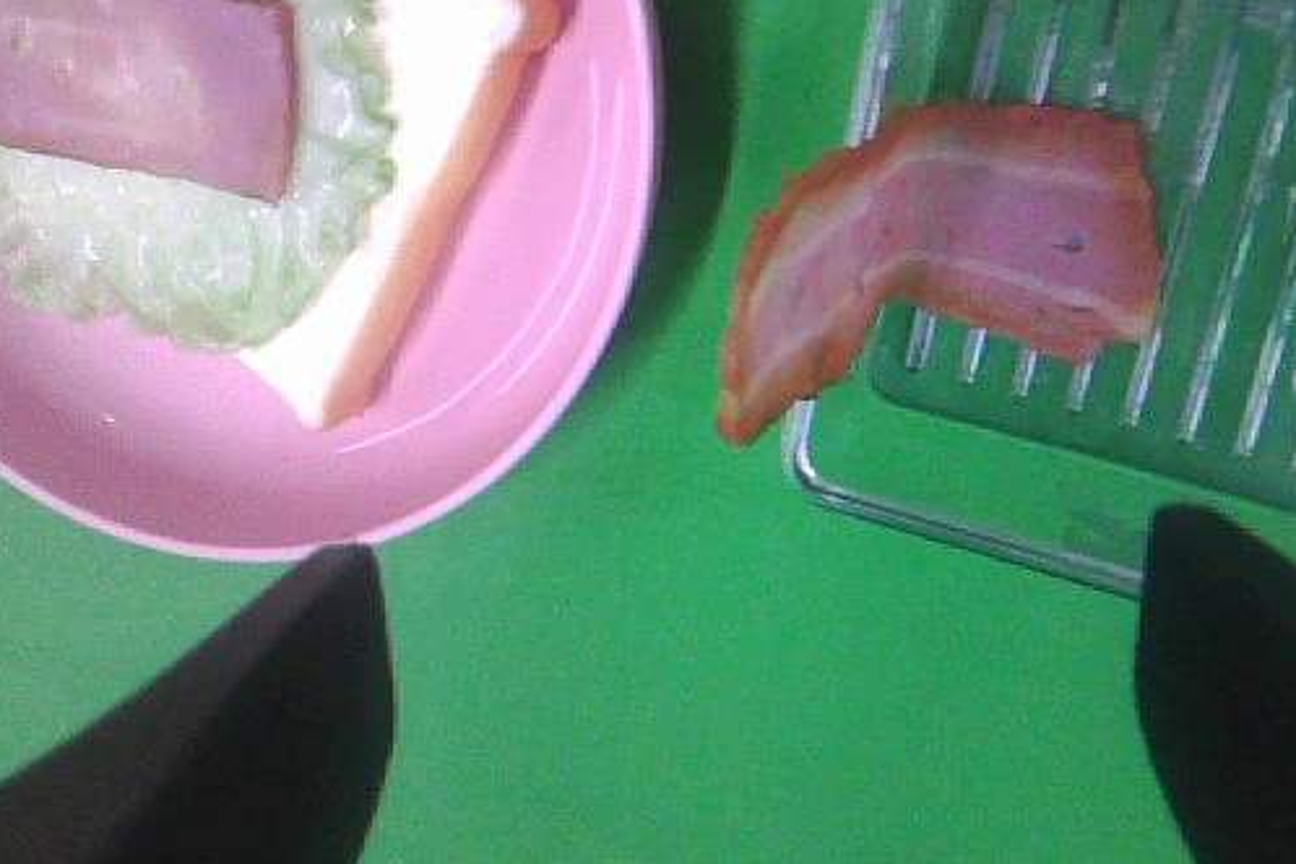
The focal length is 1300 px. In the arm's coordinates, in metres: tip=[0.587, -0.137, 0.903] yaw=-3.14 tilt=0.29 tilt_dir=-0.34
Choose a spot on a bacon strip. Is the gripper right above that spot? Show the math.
Bacon strip: at (48, 53)
Where the gripper would land: (923, 254)
Offset right in the image ≈ -0.182 m
Offset up in the image ≈ 0.032 m
Image right, in the arm's axes = (cos(yaw), sin(yaw)) = (cos(-3.14), sin(-3.14)) = (-1.000, -0.002)
Image up, in the arm's axes = (-sin(yaw), cos(yaw)) = (0.002, -1.000)
Move = offset right × image right + offset up × image up = -0.182 × (-1.000, -0.002) + 0.032 × (0.002, -1.000) = (0.182, -0.032) m
Goal = tip + move = (0.587, -0.137) + (0.182, -0.032) = (0.769, -0.169) m
Distance to move = √(0.182² + (-0.032)²) = 0.185 m
Lined up (within 0.02 m)? 0.185 ≥ 0.02, so no
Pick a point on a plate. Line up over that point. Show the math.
Plate: at (157, 443)
Where the gripper would land: (923, 254)
Offset right in the image ≈ -0.175 m
Offset up in the image ≈ -0.059 m
Image right, in the arm's axes = (cos(yaw), sin(yaw)) = (cos(-3.14), sin(-3.14)) = (-1.000, -0.002)
Image up, in the arm's axes = (-sin(yaw), cos(yaw)) = (0.002, -1.000)
Move = offset right × image right + offset up × image up = -0.175 × (-1.000, -0.002) + (-0.059) × (0.002, -1.000) = (0.175, 0.059) m
Goal = tip + move = (0.587, -0.137) + (0.175, 0.059) = (0.762, -0.078) m
Distance to move = √(0.175² + 0.059²) = 0.185 m
Lined up before moving (within 0.02 m)? 0.185 ≥ 0.02, so no
